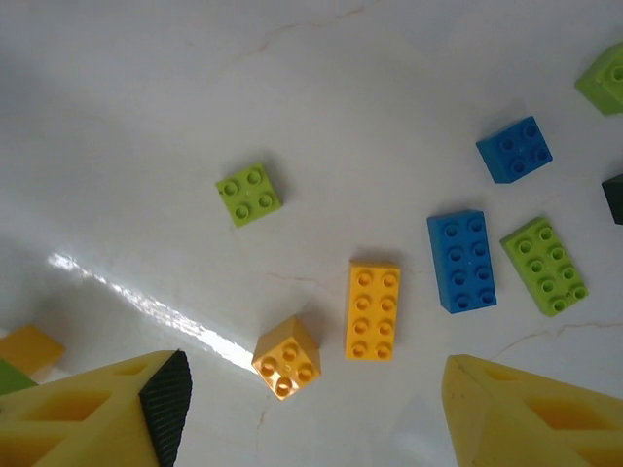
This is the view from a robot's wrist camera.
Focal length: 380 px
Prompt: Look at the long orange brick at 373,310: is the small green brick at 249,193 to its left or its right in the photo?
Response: left

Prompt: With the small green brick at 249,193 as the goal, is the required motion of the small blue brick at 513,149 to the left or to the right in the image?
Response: left

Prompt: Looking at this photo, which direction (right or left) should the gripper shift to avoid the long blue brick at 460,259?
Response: left

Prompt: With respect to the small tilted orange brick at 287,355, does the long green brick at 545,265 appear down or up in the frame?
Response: up

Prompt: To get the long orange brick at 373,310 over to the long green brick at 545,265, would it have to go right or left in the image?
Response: right

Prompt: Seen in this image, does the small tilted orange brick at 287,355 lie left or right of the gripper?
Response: left

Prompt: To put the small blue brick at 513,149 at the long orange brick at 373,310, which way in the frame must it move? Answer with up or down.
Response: down

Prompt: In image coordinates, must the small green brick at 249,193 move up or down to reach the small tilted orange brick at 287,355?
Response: down

